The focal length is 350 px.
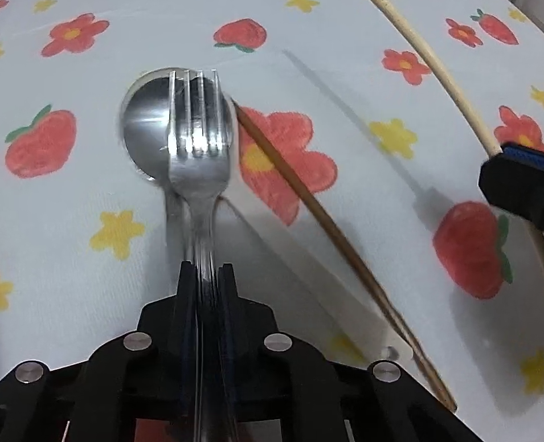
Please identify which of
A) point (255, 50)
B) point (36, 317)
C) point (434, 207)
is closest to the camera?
point (36, 317)

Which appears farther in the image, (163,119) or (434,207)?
(434,207)

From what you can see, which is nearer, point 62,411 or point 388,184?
point 62,411

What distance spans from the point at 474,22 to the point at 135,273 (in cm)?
33.5

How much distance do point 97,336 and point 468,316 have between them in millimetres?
163

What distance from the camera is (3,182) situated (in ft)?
0.497

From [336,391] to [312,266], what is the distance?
3.16 inches

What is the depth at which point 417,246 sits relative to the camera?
0.503 ft

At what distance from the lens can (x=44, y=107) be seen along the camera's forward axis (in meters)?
0.174

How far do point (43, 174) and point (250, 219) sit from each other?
0.371ft

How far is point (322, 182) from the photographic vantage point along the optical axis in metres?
0.164

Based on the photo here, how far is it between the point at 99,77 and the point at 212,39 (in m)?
0.078

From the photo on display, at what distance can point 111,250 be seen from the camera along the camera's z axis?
0.143 metres

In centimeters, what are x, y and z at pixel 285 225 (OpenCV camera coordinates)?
(0.6, 0.2, 15.4)

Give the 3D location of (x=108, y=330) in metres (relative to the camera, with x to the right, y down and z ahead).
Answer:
(-0.065, 0.047, 0.129)

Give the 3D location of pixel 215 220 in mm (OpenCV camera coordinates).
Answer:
(-25, 0, 152)

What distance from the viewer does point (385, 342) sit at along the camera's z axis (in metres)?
0.135

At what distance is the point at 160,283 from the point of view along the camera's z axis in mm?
139

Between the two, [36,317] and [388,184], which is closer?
[36,317]

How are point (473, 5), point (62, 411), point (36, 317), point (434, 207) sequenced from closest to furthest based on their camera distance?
1. point (62, 411)
2. point (36, 317)
3. point (434, 207)
4. point (473, 5)

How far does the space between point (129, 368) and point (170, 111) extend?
10.7 centimetres

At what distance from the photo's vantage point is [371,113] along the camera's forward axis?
0.184 meters

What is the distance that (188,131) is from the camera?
139 mm
